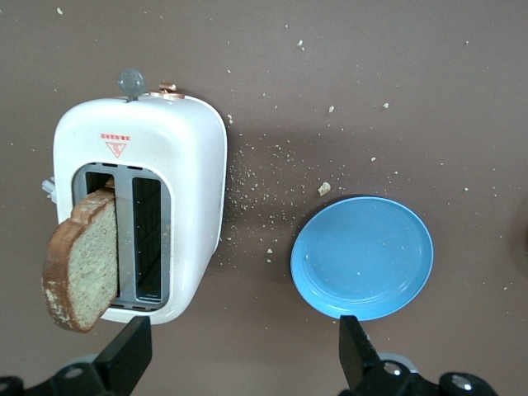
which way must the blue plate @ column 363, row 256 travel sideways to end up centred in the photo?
left
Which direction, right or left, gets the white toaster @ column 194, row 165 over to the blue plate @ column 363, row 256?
right
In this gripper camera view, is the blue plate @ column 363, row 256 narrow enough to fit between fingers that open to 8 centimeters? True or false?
False
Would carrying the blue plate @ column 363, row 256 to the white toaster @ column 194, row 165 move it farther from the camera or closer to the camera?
closer
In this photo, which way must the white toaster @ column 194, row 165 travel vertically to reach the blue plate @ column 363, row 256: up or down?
down
